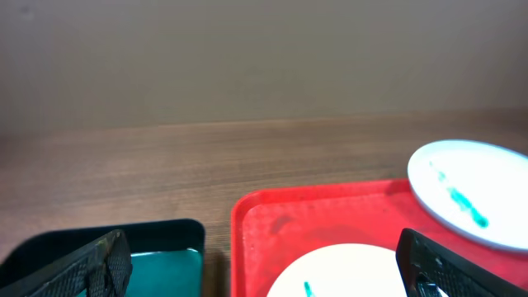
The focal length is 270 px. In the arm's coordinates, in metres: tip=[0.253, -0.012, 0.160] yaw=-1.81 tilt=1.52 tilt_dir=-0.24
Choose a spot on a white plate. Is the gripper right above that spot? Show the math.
White plate: pixel (346, 272)
Going straight down, the gripper lands: below the picture
Error right in the picture ≈ 0.081 m
Error up in the picture ≈ 0.106 m
Picture right, in the arm's axes = (cos(yaw), sin(yaw)) = (cos(-1.81), sin(-1.81)) = (-0.237, -0.972)
Picture up, in the arm's axes = (-sin(yaw), cos(yaw)) = (0.972, -0.237)
Move = error right × picture right + error up × picture up = 0.081 × (-0.237, -0.972) + 0.106 × (0.972, -0.237) = (0.084, -0.104) m
Goal = tip + move = (0.253, -0.012) + (0.084, -0.104) = (0.337, -0.116) m
Distance to move = √(0.084² + (-0.104)²) = 0.134 m
Lined up (within 0.02 m)? 0.134 ≥ 0.02, so no
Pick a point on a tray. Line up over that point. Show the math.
Tray: pixel (272, 219)
Going straight down, the gripper lands: below the picture
Error right in the picture ≈ 0.009 m
Error up in the picture ≈ 0.188 m
Picture right, in the arm's axes = (cos(yaw), sin(yaw)) = (cos(-1.81), sin(-1.81)) = (-0.237, -0.972)
Picture up, in the arm's axes = (-sin(yaw), cos(yaw)) = (0.972, -0.237)
Move = error right × picture right + error up × picture up = 0.009 × (-0.237, -0.972) + 0.188 × (0.972, -0.237) = (0.181, -0.053) m
Goal = tip + move = (0.253, -0.012) + (0.181, -0.053) = (0.434, -0.065) m
Distance to move = √(0.181² + (-0.053)²) = 0.189 m
Lined up to begin with (within 0.02 m)? 0.189 ≥ 0.02, so no
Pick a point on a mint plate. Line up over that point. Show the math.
Mint plate: pixel (473, 198)
Going straight down, the gripper lands: below the picture
Error right in the picture ≈ 0.271 m
Error up in the picture ≈ 0.205 m
Picture right, in the arm's axes = (cos(yaw), sin(yaw)) = (cos(-1.81), sin(-1.81)) = (-0.237, -0.972)
Picture up, in the arm's axes = (-sin(yaw), cos(yaw)) = (0.972, -0.237)
Move = error right × picture right + error up × picture up = 0.271 × (-0.237, -0.972) + 0.205 × (0.972, -0.237) = (0.135, -0.312) m
Goal = tip + move = (0.253, -0.012) + (0.135, -0.312) = (0.388, -0.324) m
Distance to move = √(0.135² + (-0.312)²) = 0.340 m
Lined up to begin with (within 0.02 m)? 0.340 ≥ 0.02, so no
